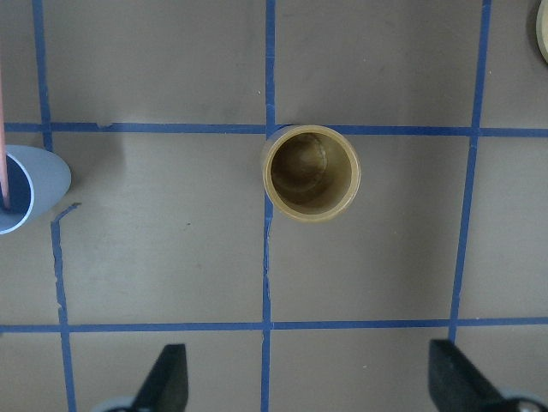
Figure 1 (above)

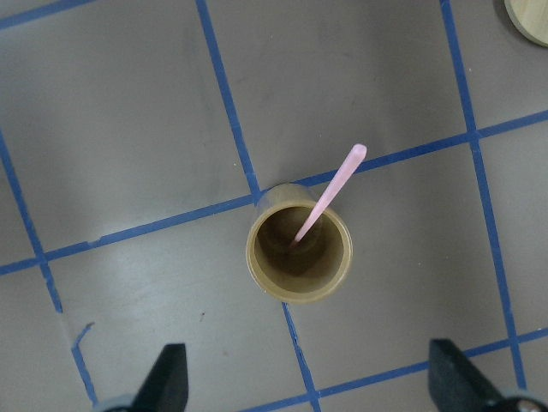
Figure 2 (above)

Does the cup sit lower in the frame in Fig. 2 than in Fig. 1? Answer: yes
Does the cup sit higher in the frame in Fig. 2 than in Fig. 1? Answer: no
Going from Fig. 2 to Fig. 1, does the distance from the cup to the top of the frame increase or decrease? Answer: decrease
